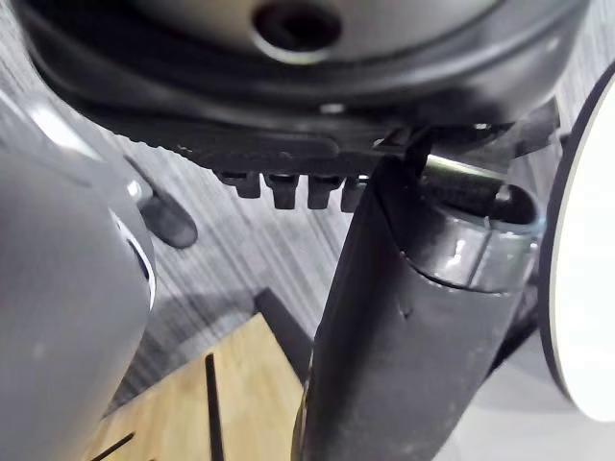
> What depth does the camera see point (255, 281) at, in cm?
67.9 centimeters or so.
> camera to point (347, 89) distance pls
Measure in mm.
Close to 44 millimeters.
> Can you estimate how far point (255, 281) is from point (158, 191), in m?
I get 0.278 meters.
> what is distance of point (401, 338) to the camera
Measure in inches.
Estimated at 2.0 inches.
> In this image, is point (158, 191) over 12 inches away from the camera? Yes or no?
yes
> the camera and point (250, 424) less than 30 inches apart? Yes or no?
yes
